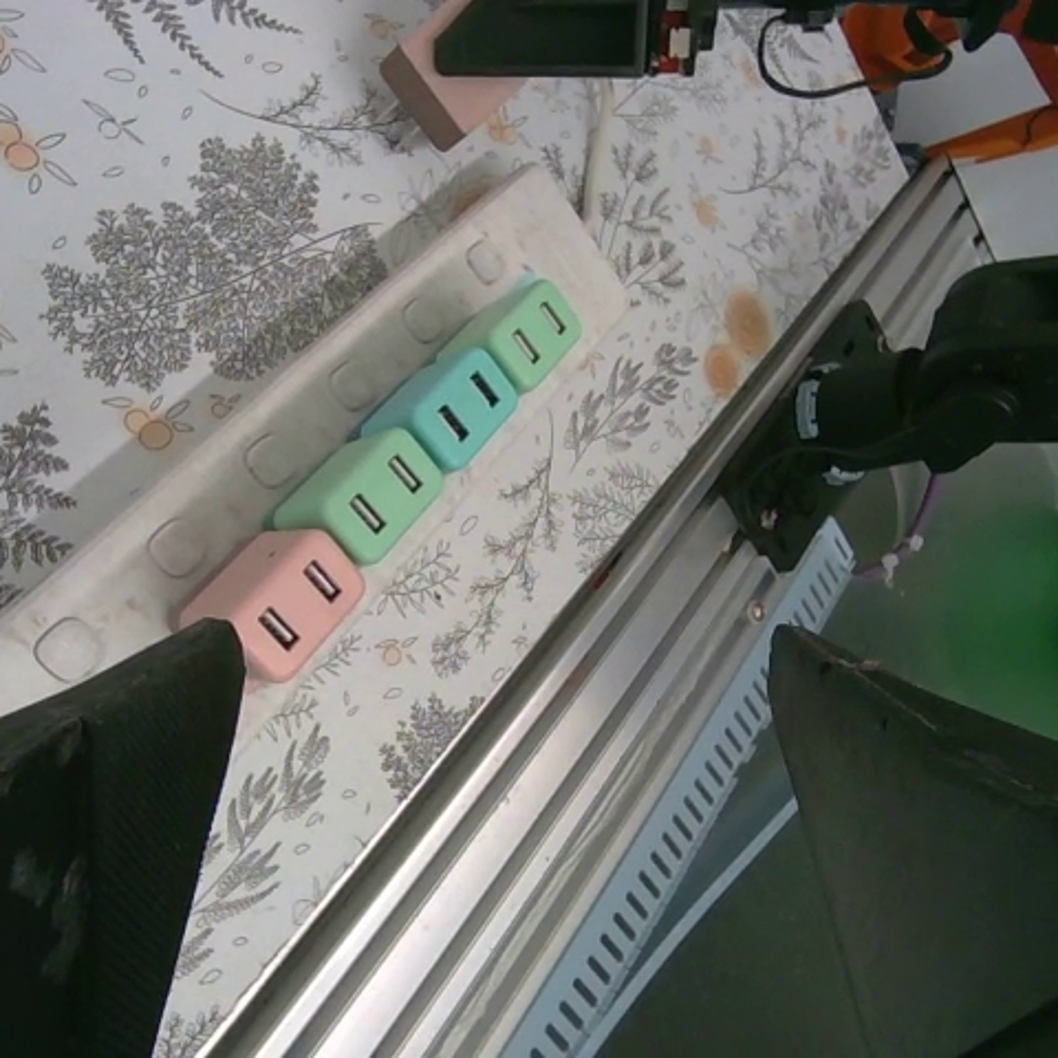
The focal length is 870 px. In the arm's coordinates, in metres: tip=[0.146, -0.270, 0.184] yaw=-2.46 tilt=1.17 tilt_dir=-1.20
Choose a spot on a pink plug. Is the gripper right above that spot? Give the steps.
Pink plug: at (287, 602)
Spot straight below the gripper: (283, 660)
Error right in the image ≈ 0.001 m
Error up in the image ≈ 0.015 m
Image right, in the arm's axes = (cos(yaw), sin(yaw)) = (cos(-2.46), sin(-2.46)) = (-0.777, -0.630)
Image up, in the arm's axes = (-sin(yaw), cos(yaw)) = (0.630, -0.777)
Move = error right · image right + error up · image up = 0.001 · (-0.777, -0.630) + 0.015 · (0.630, -0.777) = (0.009, -0.012) m
New position = tip + move = (0.146, -0.270) + (0.009, -0.012) = (0.155, -0.282) m
Length of the move = √(0.009² + (-0.012)²) = 0.015 m
Lined up (within 0.02 m)? 0.015 < 0.02, so yes
